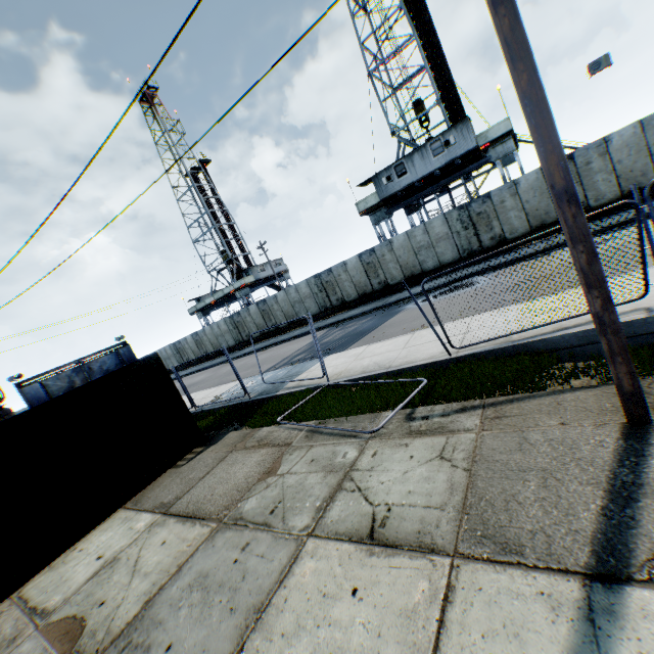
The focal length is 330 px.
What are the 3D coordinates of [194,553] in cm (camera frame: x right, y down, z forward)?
(-199, 341, 493)

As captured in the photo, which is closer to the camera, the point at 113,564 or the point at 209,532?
the point at 209,532

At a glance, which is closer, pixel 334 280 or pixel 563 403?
pixel 563 403

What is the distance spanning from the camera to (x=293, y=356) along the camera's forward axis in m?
17.7

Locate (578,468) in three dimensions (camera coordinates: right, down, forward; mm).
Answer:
(2660, 1495, 3453)

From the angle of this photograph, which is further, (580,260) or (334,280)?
(334,280)

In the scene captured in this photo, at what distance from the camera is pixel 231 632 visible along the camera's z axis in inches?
135

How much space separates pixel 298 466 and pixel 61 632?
389 centimetres

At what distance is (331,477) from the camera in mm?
5234

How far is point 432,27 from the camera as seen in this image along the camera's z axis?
24.8 metres

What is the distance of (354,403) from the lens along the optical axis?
7.69 metres

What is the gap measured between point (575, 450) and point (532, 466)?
0.50 metres

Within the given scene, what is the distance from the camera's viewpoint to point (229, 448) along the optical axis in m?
8.41

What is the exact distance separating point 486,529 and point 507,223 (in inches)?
719

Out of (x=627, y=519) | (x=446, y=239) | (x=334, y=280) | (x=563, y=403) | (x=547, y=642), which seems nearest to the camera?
(x=547, y=642)

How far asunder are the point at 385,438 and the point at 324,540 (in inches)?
79.2

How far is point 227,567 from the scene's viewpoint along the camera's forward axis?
14.2ft

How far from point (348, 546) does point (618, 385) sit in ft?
11.6

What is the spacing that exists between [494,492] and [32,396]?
4274 cm

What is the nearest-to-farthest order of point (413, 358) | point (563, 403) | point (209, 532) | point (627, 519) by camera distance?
1. point (627, 519)
2. point (563, 403)
3. point (209, 532)
4. point (413, 358)

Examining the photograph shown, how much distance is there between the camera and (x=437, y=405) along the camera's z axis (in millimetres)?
5918

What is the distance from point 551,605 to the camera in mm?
2461

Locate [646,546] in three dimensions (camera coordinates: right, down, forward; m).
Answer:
(2.49, 1.71, 2.55)
